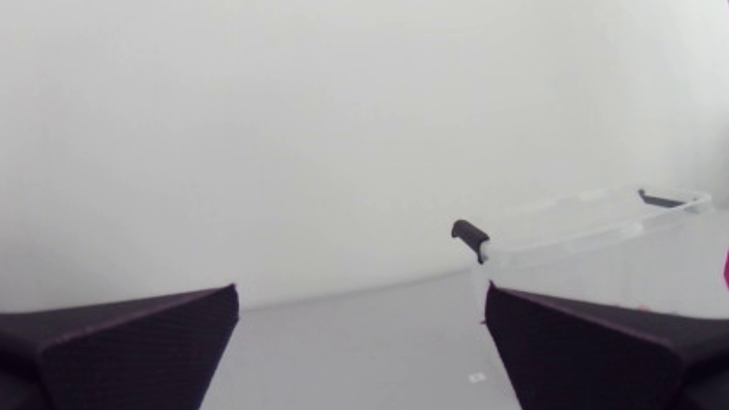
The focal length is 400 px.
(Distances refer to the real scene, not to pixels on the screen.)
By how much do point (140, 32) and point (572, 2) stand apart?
38.86 inches

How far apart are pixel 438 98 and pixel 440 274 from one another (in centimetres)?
36.1

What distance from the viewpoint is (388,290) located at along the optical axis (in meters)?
0.778

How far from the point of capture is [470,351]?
48.2 cm

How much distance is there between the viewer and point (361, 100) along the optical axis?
0.747 m

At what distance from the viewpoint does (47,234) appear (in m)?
0.710

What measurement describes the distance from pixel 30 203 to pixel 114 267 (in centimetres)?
28.8

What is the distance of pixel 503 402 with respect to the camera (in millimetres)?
363

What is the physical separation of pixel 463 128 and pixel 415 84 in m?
0.130

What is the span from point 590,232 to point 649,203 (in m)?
0.227

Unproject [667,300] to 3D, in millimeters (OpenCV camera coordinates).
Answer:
(337, 109, 337)

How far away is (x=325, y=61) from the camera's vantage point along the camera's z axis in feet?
2.400

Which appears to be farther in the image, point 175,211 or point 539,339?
point 175,211

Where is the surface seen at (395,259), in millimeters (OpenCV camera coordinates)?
(62, 109, 792)

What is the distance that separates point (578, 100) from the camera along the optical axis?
31.13 inches

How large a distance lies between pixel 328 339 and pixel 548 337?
56.3 centimetres

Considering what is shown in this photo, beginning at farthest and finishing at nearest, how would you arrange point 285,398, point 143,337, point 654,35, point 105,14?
point 654,35 > point 105,14 > point 285,398 > point 143,337

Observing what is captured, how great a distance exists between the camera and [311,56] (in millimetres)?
728

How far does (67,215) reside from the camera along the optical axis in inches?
28.02

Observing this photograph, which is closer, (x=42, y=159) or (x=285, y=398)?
(x=285, y=398)

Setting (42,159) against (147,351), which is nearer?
(147,351)

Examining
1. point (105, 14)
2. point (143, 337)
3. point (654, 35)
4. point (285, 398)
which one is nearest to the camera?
point (143, 337)

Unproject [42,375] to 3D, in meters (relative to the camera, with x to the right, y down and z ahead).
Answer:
(-0.045, 0.024, 0.038)
